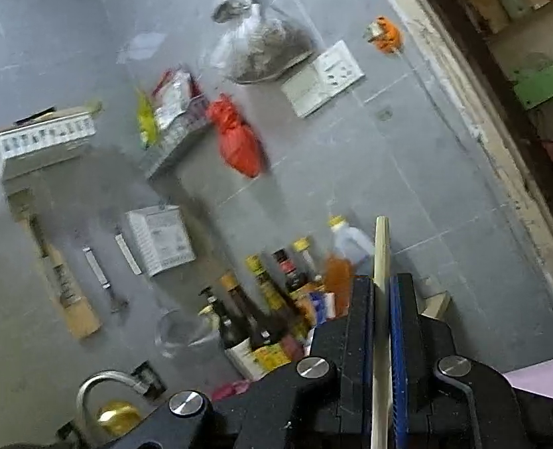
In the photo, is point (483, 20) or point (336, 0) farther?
point (483, 20)

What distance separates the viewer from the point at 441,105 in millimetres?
666

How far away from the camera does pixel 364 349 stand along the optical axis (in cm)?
8.8

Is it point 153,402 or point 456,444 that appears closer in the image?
point 456,444

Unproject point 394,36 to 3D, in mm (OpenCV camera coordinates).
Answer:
(201, -338, 653)

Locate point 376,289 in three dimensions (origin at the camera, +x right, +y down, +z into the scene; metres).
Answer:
(0.029, 0.020, 0.117)

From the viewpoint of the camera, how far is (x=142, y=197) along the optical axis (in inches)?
40.98

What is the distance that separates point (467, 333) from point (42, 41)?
52.75 inches

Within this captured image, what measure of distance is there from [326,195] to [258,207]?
0.20 m

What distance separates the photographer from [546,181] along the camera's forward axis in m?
1.23

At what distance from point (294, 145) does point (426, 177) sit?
29.3 cm

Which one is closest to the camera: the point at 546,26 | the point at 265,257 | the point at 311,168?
the point at 311,168

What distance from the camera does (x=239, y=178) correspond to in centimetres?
100.1

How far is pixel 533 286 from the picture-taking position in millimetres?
677

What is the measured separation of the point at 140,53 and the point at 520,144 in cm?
103.6

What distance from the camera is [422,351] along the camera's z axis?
0.08 metres

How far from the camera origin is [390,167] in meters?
0.76
